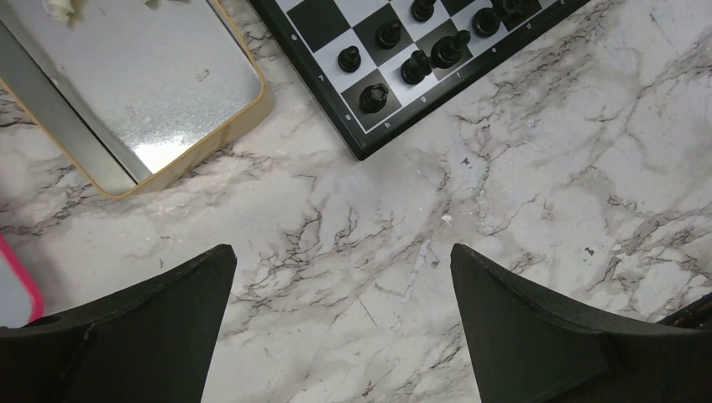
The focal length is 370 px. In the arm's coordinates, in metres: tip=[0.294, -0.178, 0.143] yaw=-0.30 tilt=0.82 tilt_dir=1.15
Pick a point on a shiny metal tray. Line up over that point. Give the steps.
Shiny metal tray: at (142, 69)
Where the gripper would land: (325, 220)
Gap right in the picture ≈ -0.125 m
Gap up in the picture ≈ 0.106 m
Picture right, in the arm's axes = (cos(yaw), sin(yaw)) = (cos(-0.30), sin(-0.30)) = (0.955, -0.296)
Picture up, in the arm's axes = (-sin(yaw), cos(yaw)) = (0.296, 0.955)
Move = gap right × picture right + gap up × picture up = -0.125 × (0.955, -0.296) + 0.106 × (0.296, 0.955) = (-0.088, 0.138) m
New position = tip + move = (0.294, -0.178) + (-0.088, 0.138) = (0.206, -0.040) m
Length of the move = √((-0.088)² + 0.138²) = 0.164 m
Lined up to begin with (within 0.02 m)? 0.164 ≥ 0.02, so no
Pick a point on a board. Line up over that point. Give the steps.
Board: at (317, 27)
Where the gripper would land: (325, 220)
Gap right in the picture ≈ -0.006 m
Gap up in the picture ≈ 0.133 m
Picture right, in the arm's axes = (cos(yaw), sin(yaw)) = (cos(-0.30), sin(-0.30)) = (0.955, -0.296)
Picture up, in the arm's axes = (-sin(yaw), cos(yaw)) = (0.296, 0.955)
Move = gap right × picture right + gap up × picture up = -0.006 × (0.955, -0.296) + 0.133 × (0.296, 0.955) = (0.034, 0.129) m
New position = tip + move = (0.294, -0.178) + (0.034, 0.129) = (0.328, -0.049) m
Length of the move = √(0.034² + 0.129²) = 0.133 m
Lined up to begin with (within 0.02 m)? 0.133 ≥ 0.02, so no
